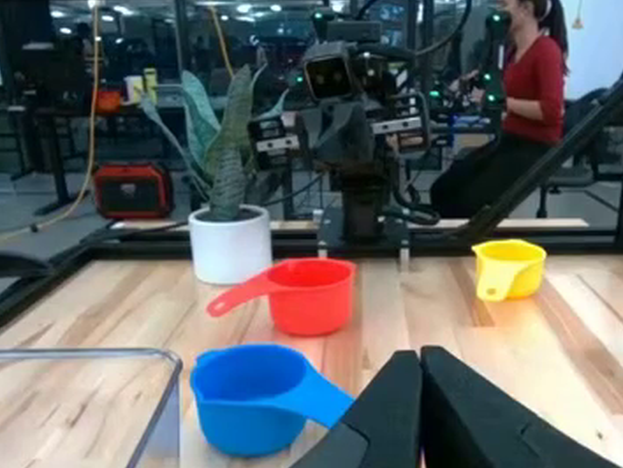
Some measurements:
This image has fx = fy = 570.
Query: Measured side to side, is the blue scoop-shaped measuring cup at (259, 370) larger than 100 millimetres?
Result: Nope.
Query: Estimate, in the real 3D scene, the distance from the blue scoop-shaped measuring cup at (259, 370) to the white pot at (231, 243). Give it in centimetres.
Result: ~28.6 centimetres.
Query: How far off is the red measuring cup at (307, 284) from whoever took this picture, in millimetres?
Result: ~580 millimetres.
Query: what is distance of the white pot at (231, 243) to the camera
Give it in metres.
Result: ~0.653 metres.
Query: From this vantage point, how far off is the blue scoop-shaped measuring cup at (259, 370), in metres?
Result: ~0.398 metres.
